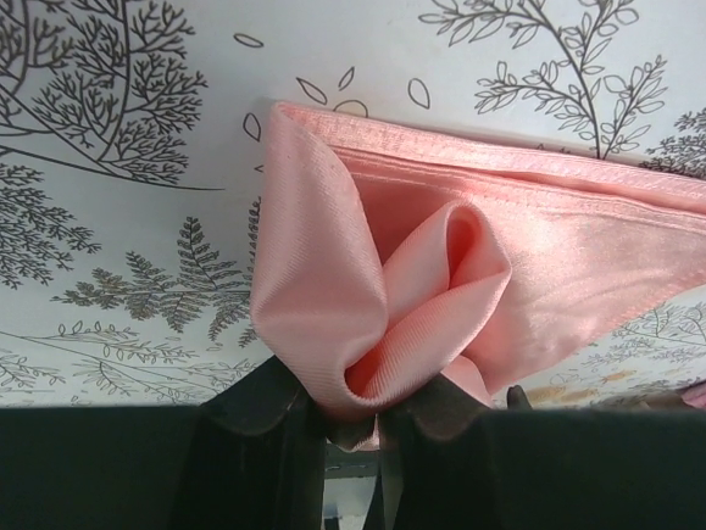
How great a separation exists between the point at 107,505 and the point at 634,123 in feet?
0.40

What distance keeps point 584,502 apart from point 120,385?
19.9 cm

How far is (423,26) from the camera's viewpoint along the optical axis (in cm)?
8.1

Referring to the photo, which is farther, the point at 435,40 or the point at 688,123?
the point at 688,123

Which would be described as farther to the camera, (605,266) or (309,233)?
(605,266)

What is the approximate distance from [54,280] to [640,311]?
216 millimetres

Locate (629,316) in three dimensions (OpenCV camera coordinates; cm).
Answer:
(12.0, 2.2, 20.4)

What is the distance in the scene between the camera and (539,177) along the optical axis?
12.1 centimetres

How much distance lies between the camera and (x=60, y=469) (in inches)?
1.22

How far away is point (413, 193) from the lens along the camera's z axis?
0.12 meters

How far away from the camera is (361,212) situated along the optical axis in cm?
10.5

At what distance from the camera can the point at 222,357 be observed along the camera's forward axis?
0.18 m

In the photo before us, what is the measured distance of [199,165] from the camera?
0.329ft

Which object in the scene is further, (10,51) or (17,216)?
(17,216)

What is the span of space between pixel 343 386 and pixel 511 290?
0.310 feet

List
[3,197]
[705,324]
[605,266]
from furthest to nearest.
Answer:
[705,324] → [605,266] → [3,197]

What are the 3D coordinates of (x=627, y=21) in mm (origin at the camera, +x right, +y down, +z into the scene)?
(50, -45, 86)

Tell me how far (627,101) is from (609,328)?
141mm

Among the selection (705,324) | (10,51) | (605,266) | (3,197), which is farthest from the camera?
(705,324)

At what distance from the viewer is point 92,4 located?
70 mm

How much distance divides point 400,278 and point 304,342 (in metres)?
0.03

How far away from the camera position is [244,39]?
7.9 cm

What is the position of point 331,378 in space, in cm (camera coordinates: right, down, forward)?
(-0.4, 2.3, 9.5)
